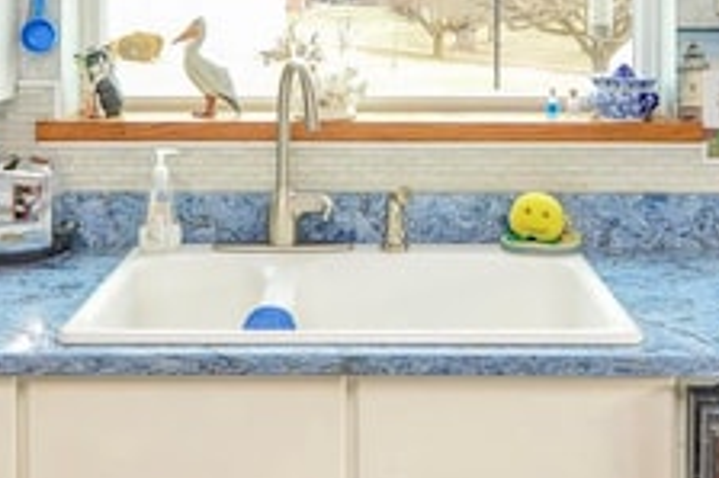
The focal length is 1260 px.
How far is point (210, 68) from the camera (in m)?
2.348
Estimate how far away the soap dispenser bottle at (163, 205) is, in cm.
224.2
